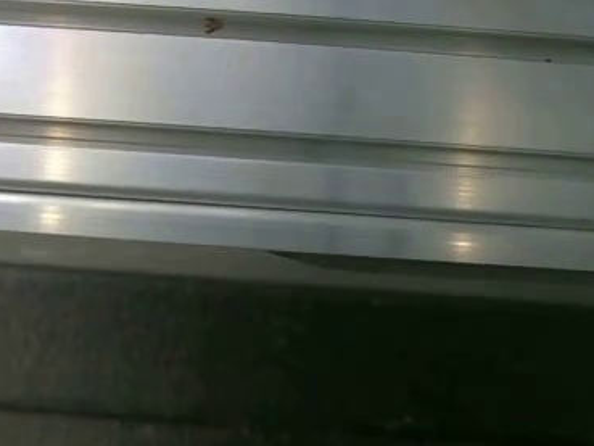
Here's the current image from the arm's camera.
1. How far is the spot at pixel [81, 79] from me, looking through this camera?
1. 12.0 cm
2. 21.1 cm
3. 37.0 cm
2
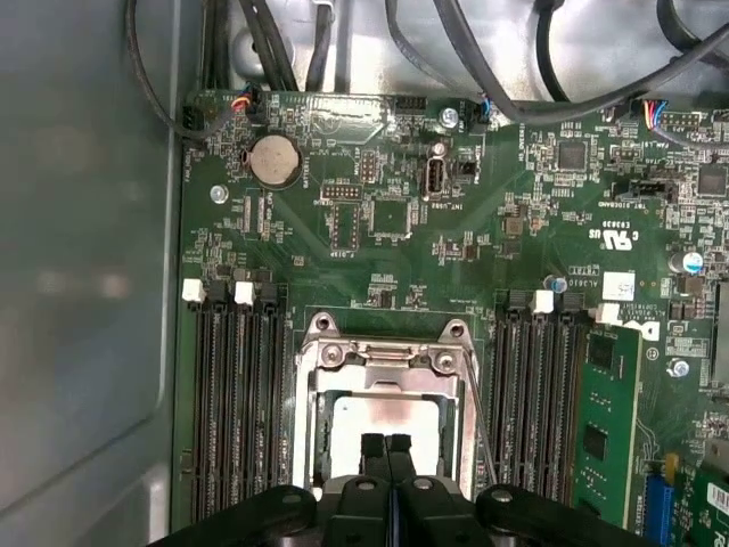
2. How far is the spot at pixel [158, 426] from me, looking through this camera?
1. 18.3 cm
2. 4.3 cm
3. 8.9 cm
1
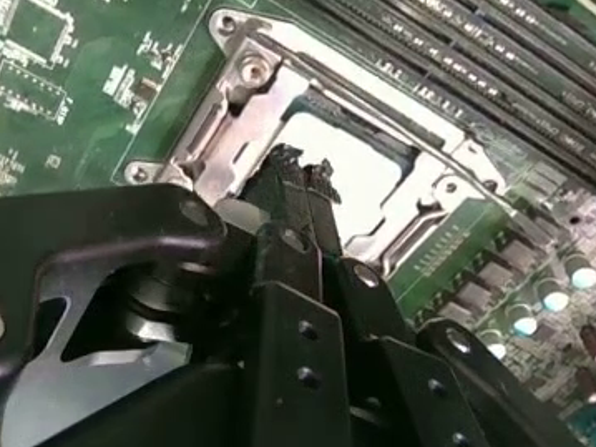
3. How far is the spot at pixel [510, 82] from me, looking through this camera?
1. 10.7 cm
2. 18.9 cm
2
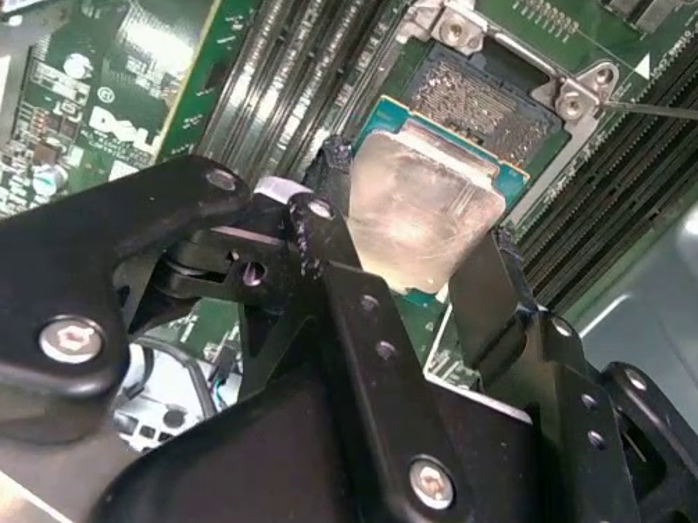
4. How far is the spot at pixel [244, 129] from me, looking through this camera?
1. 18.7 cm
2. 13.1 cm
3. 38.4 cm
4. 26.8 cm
1
